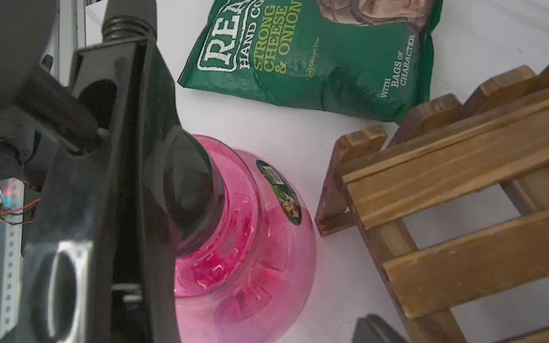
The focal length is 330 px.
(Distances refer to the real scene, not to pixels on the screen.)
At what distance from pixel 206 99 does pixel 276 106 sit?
3.28 inches

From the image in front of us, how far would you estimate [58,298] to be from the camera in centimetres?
5.6

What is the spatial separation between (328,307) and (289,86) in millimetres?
198

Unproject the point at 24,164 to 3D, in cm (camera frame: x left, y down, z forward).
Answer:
(22.9, -0.5, 26.5)

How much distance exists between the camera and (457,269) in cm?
17.4

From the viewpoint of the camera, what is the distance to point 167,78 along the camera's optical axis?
0.103 meters

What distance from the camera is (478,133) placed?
0.637 ft

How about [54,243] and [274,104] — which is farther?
[274,104]

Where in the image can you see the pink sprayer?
(245,247)

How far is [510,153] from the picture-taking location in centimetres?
19.0

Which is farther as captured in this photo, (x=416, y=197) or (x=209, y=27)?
(x=209, y=27)

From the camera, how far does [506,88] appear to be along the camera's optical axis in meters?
0.184

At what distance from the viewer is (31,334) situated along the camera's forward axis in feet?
0.177

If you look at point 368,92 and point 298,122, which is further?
point 298,122

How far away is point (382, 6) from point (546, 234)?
0.233 meters

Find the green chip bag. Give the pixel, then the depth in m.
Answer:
(317, 35), 0.337 m

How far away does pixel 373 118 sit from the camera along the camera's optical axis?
13.25 inches

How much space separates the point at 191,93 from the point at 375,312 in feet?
0.919

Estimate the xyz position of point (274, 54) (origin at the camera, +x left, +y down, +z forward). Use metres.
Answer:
(0.002, -0.116, 0.349)
